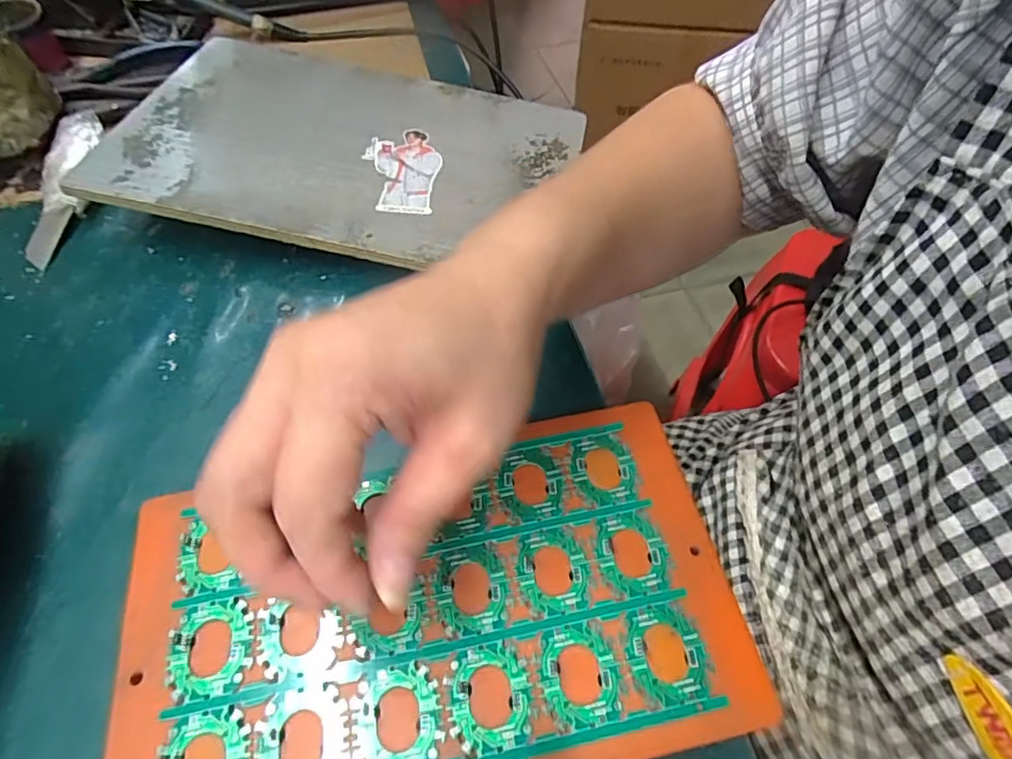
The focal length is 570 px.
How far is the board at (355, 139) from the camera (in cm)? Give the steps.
Opposite edges: (63, 188), (584, 116)
True size: about 35.9 cm
Size in pixels = sqrt((584 - 63)^2 + (188 - 116)^2) = 526 px
Depth = focal length * true size / size in pixels = 570 * 35.9 / 526 = 38.9 cm
